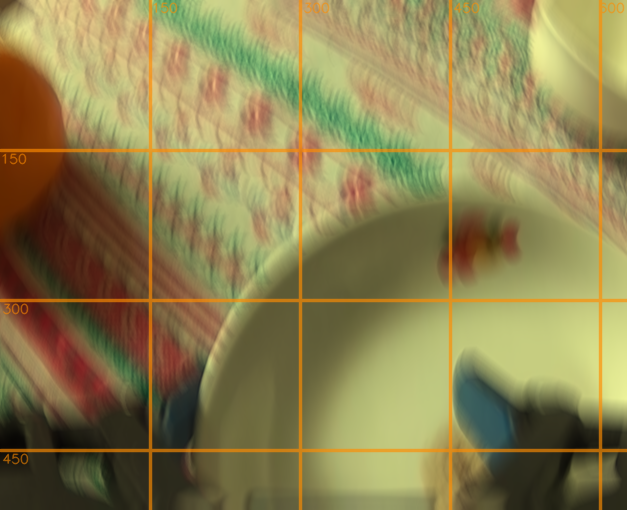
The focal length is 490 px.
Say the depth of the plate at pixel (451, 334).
~0.169 metres.
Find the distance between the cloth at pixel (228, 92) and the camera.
~0.215 metres.
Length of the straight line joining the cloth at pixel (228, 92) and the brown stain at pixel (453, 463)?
~0.182 metres.
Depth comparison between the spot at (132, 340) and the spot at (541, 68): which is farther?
The spot at (541, 68).
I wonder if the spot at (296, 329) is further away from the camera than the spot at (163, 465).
Yes.
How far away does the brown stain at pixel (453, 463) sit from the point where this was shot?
~0.152 metres.
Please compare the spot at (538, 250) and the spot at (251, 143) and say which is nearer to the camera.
The spot at (538, 250).
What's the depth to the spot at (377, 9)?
~0.246 metres.
